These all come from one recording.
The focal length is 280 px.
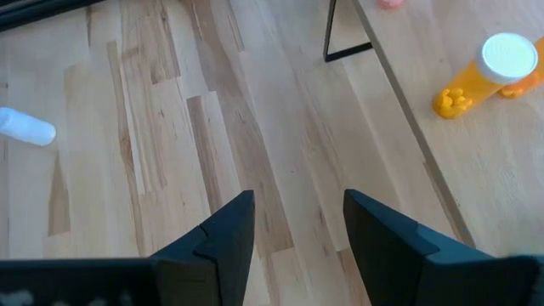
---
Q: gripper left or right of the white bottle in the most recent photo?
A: Right
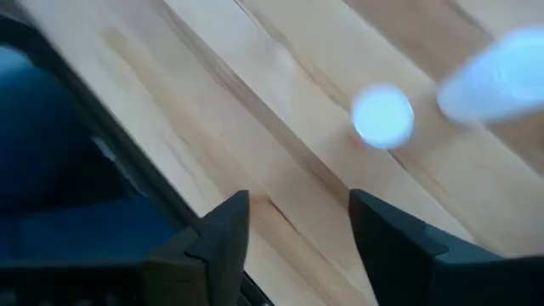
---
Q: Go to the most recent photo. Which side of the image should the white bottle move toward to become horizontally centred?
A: Left
